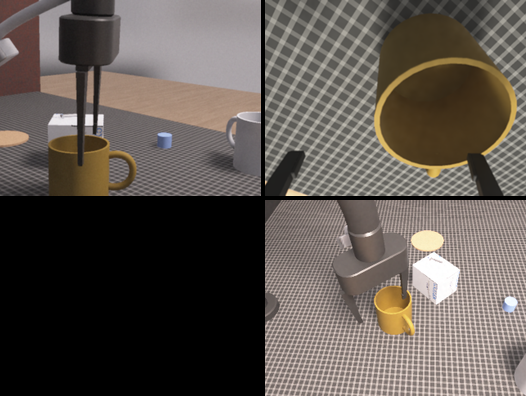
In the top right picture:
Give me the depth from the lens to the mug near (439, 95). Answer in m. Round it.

The mug near (439, 95) sits about 0.21 meters away.

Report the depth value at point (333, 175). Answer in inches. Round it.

11 inches from the camera.

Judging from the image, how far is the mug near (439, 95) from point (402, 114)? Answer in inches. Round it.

It comes to 2 inches.

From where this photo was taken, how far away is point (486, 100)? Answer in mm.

The camera is 166 millimeters from point (486, 100).

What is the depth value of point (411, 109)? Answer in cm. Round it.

It's roughly 20 centimeters from the lens.

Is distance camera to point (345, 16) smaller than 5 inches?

No.

